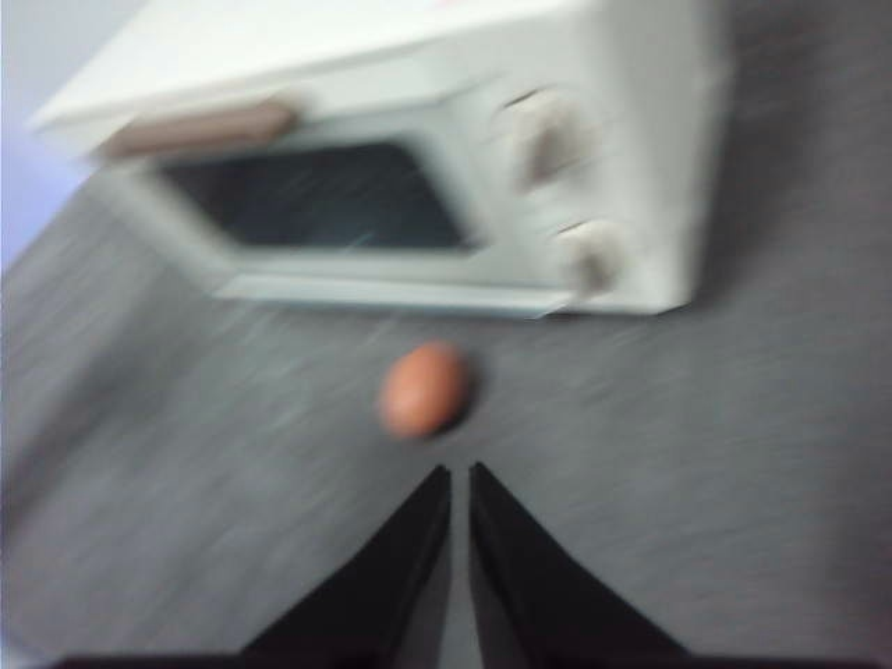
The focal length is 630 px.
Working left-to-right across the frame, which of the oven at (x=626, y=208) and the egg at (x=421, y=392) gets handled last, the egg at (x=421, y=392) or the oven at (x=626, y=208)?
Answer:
the oven
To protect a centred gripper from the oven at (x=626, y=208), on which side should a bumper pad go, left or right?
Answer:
right
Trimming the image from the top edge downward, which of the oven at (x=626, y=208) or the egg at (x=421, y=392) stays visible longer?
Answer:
the egg
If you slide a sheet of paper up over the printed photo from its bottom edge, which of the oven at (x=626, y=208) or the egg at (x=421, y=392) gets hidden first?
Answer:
the egg
